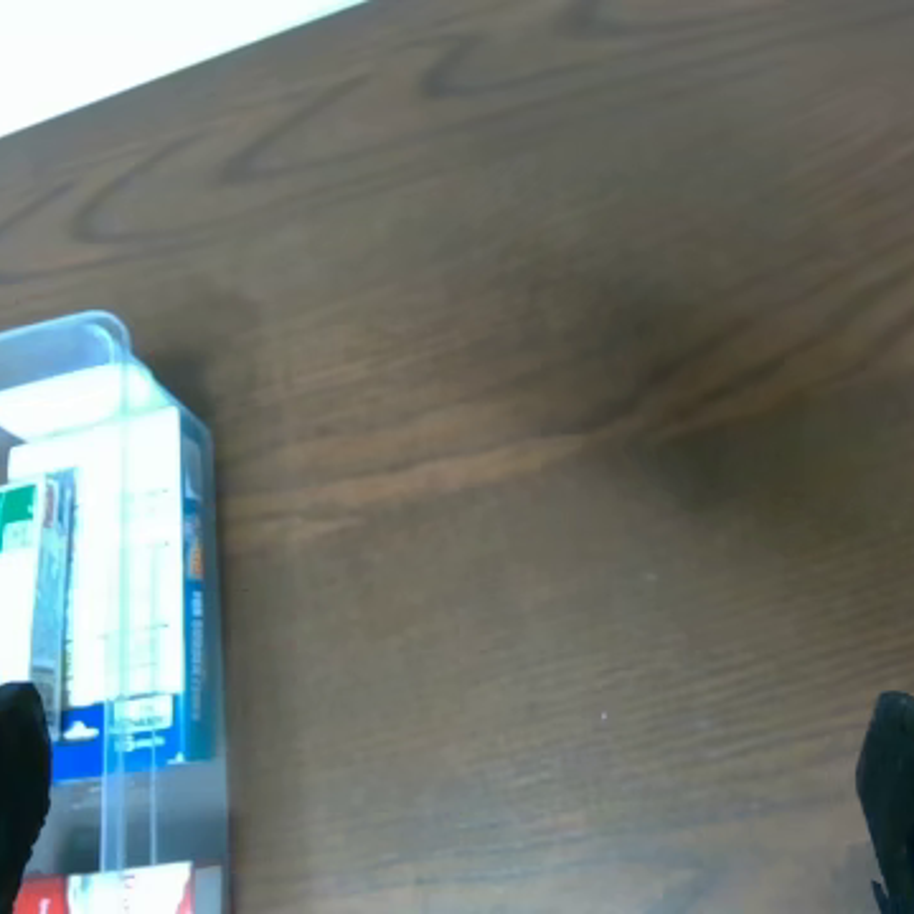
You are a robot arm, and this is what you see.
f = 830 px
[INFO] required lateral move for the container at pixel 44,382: left
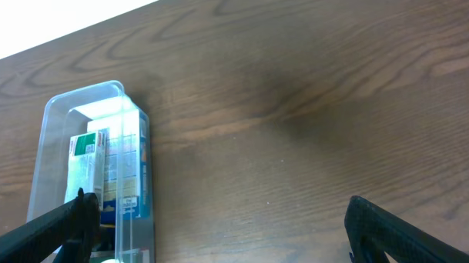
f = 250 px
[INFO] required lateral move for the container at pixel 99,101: left
